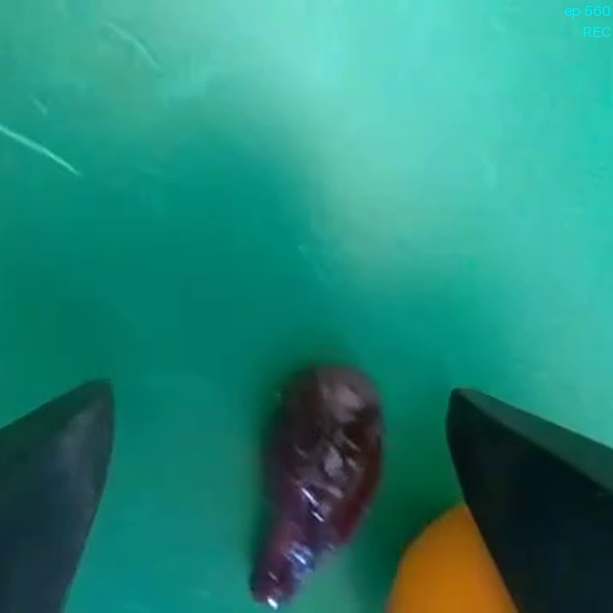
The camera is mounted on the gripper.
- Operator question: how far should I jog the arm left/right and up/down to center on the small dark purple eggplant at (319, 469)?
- right 0.5 cm, then down 0.9 cm
